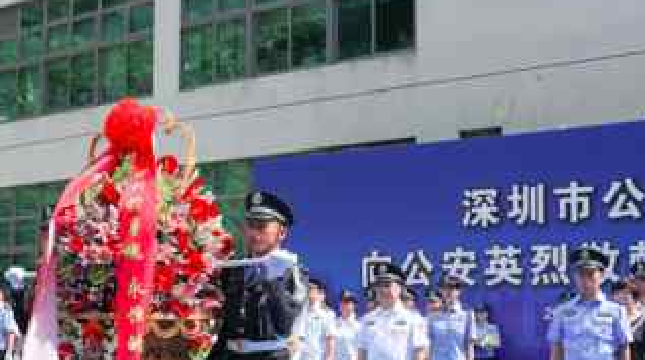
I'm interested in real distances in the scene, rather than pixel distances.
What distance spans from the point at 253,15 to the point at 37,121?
5.95 metres

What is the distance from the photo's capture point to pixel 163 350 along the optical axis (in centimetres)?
635

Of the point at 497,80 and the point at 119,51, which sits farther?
the point at 119,51

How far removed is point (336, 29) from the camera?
19293mm

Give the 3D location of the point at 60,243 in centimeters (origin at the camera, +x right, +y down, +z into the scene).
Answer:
(-138, 33, 647)

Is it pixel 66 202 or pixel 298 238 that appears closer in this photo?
pixel 66 202

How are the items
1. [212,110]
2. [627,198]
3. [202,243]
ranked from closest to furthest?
[202,243] < [627,198] < [212,110]

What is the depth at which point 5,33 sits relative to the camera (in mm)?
25294

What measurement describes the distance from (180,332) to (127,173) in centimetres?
91

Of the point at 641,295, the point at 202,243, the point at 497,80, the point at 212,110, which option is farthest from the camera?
the point at 212,110

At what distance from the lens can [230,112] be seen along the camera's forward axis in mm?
20647

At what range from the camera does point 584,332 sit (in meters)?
8.51

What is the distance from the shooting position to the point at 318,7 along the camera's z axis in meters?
19.6

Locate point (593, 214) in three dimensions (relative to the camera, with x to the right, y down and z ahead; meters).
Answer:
(3.19, 0.41, 14.59)

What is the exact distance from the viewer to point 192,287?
637 centimetres

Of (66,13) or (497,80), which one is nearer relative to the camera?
(497,80)

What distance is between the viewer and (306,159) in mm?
17626

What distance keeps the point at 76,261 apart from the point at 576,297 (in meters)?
3.98

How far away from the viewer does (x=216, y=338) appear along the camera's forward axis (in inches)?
256

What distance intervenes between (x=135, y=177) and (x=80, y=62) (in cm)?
1762

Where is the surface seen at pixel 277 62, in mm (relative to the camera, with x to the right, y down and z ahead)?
(-730, -1919, 20154)

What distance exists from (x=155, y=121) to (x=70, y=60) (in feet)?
58.0

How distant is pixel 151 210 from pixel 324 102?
13052mm
